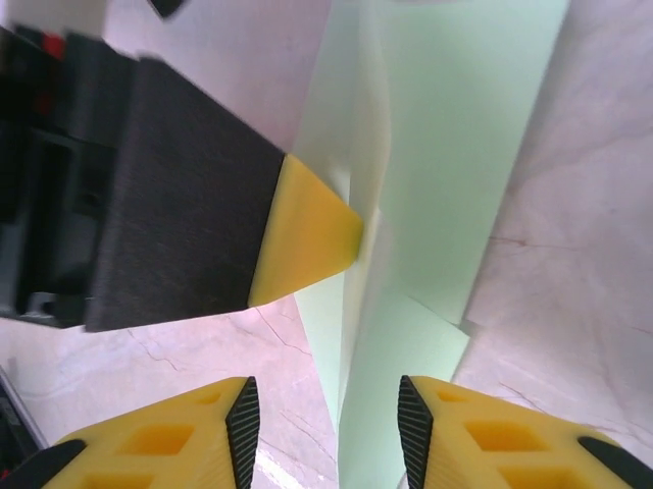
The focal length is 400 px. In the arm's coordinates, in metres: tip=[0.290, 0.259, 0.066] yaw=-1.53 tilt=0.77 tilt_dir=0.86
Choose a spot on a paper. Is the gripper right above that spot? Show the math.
Paper: at (449, 132)
Spot straight below the gripper: (423, 351)
Offset right in the image ≈ 0.012 m
Offset up in the image ≈ 0.074 m
Image right, in the arm's axes = (cos(yaw), sin(yaw)) = (cos(-1.53), sin(-1.53)) = (0.041, -0.999)
Image up, in the arm's axes = (-sin(yaw), cos(yaw)) = (0.999, 0.041)
Move = offset right · image right + offset up · image up = 0.012 · (0.041, -0.999) + 0.074 · (0.999, 0.041) = (0.074, -0.009) m
New position = tip + move = (0.290, 0.259) + (0.074, -0.009) = (0.364, 0.250) m
Length of the move = √(0.074² + (-0.009)²) = 0.075 m
Lined up (within 0.02 m)? 0.075 ≥ 0.02, so no
